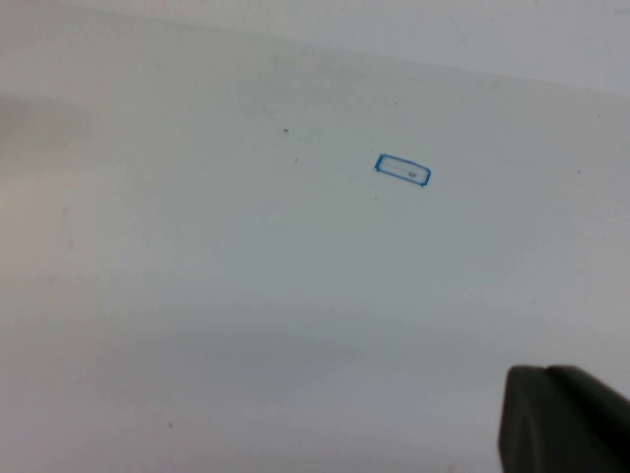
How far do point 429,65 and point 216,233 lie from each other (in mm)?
304

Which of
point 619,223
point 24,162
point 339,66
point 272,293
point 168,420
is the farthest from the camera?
point 339,66

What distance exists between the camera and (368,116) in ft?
1.501

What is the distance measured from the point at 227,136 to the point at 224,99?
0.047 m

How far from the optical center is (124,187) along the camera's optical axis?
0.349m

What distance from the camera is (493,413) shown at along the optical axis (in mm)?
287

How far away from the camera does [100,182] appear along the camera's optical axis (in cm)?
34.8

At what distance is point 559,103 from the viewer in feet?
1.762

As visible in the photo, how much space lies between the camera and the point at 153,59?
0.457m

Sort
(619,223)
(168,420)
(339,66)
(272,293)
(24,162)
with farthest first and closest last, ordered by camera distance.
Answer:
(339,66)
(619,223)
(24,162)
(272,293)
(168,420)

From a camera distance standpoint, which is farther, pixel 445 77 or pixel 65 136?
pixel 445 77

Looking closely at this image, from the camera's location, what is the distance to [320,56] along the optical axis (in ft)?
1.684

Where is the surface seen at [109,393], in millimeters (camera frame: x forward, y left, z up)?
(256, 84, -64)

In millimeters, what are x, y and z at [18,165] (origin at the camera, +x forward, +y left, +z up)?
(346, 167, 45)

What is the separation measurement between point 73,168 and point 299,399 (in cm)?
19.5

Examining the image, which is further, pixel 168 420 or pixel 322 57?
pixel 322 57

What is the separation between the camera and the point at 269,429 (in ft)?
0.850

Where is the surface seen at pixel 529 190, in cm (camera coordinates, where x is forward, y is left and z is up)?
(42.7, -15.8, 3.8)

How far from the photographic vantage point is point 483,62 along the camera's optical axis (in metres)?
0.550

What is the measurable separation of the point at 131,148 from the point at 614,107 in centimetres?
43.8

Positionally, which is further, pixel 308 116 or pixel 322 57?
pixel 322 57

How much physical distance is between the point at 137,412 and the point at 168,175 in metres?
0.159
